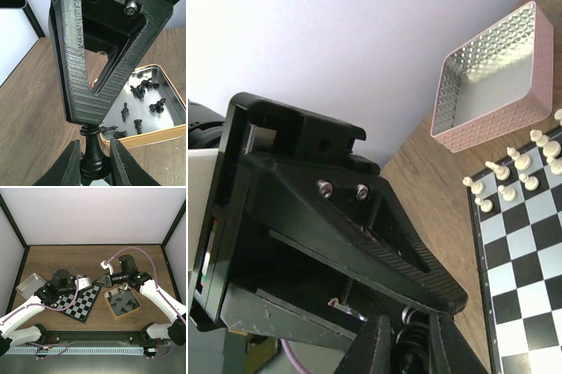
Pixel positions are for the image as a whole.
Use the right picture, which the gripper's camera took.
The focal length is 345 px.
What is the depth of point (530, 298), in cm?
34.5
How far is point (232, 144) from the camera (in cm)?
13.1
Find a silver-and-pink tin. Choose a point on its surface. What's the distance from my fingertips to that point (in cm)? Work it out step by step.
Where the fingertips would meet: pixel (409, 335), depth ≈ 9.5 cm
Silver-and-pink tin: pixel (537, 78), depth ≈ 42.2 cm
Forward = object depth - fingertip depth = 42.2 - 9.5 = 32.7 cm
Right of the fingertips ≈ 16.4 cm
Down from the fingertips ≈ -19.8 cm
Total distance = √(forward² + right² + down²) = √(32.7² + 16.4² + (-19.8)²) = 41.6 cm
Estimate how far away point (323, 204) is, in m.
0.119
